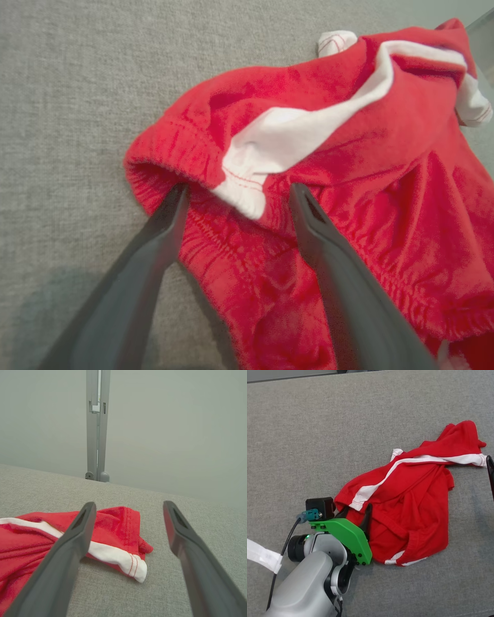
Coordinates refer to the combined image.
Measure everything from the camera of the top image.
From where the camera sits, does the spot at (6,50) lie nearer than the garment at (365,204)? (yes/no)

yes

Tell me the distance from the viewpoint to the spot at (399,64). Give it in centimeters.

approximately 13.4cm

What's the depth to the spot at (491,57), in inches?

approximately 83.6in

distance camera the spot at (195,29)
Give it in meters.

approximately 0.126m

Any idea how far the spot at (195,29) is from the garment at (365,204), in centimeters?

approximately 12.4cm

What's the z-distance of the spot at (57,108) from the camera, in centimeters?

approximately 8.5cm

